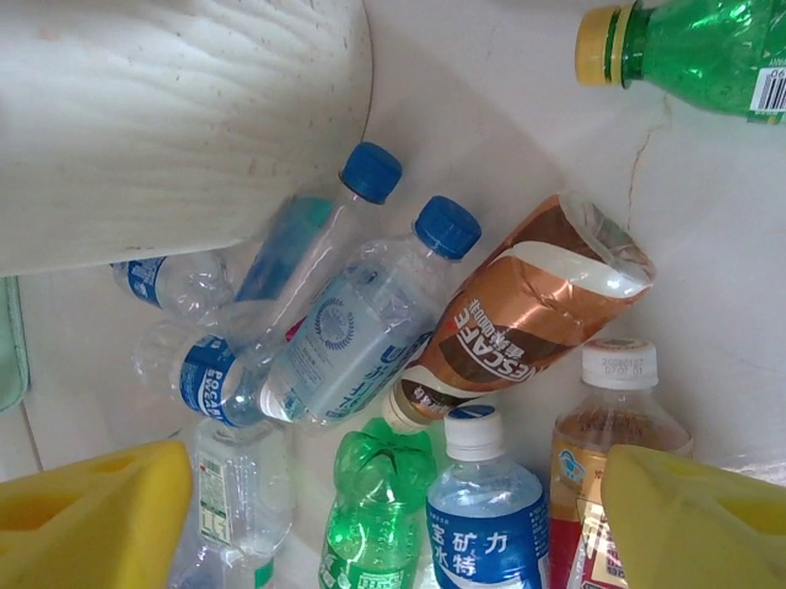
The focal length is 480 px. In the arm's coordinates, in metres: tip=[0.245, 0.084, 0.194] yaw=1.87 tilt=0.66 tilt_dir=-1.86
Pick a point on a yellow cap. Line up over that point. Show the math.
Yellow cap: pixel (596, 47)
Spot straight below the gripper: (566, 342)
Gap right in the image: about 0.006 m
Gap up in the image: about 0.119 m
Image right, in the arm's axes = (cos(yaw), sin(yaw)) = (cos(1.87), sin(1.87)) = (-0.295, 0.956)
Image up, in the arm's axes = (-sin(yaw), cos(yaw)) = (-0.956, -0.295)
Move = gap right * image right + gap up * image up = 0.006 * (-0.295, 0.956) + 0.119 * (-0.956, -0.295) = (-0.116, -0.029) m
Goal = tip + move = (0.245, 0.084) + (-0.116, -0.029) = (0.129, 0.055) m
Distance to move = sqrt((-0.116)^2 + (-0.029)^2) = 0.120 m
Lined up before the move (within 0.02 m)? 0.120 >= 0.02, so no
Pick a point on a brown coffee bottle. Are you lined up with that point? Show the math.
Brown coffee bottle: pixel (528, 313)
Spot straight below the gripper: (566, 342)
Gap right in the image: about -0.013 m
Gap up in the image: about 0.012 m
Image right, in the arm's axes = (cos(yaw), sin(yaw)) = (cos(1.87), sin(1.87)) = (-0.295, 0.956)
Image up, in the arm's axes = (-sin(yaw), cos(yaw)) = (-0.956, -0.295)
Move = gap right * image right + gap up * image up = -0.013 * (-0.295, 0.956) + 0.012 * (-0.956, -0.295) = (-0.008, -0.016) m
Goal = tip + move = (0.245, 0.084) + (-0.008, -0.016) = (0.237, 0.068) m
Distance to move = sqrt((-0.008)^2 + (-0.016)^2) = 0.018 m
Lined up (within 0.02 m)? 0.018 < 0.02, so yes
